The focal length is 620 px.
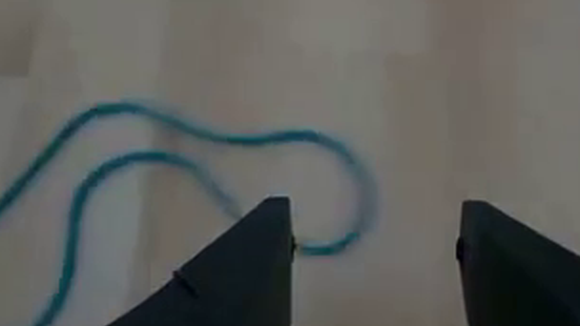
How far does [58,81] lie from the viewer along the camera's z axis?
19.6 centimetres

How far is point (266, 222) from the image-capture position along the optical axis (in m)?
0.09

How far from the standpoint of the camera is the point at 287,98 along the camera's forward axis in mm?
186

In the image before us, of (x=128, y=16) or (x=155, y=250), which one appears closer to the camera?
(x=155, y=250)

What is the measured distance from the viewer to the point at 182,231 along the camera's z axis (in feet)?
0.59

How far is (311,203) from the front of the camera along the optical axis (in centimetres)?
17.7

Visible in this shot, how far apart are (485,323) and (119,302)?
0.12 meters

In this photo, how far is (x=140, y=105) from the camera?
191mm

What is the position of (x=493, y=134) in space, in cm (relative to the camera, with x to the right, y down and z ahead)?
(5.9, -0.8, 17.7)

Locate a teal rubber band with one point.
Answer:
[144, 157]

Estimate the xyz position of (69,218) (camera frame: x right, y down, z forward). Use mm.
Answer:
(-64, 16, 183)

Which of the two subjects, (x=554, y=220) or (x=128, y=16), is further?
(x=128, y=16)

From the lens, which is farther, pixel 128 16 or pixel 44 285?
pixel 128 16

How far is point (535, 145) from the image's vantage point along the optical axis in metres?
0.17

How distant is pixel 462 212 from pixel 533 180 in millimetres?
87

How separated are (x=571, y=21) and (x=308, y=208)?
98 millimetres

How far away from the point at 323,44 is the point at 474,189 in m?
0.06

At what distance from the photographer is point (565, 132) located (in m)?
0.17
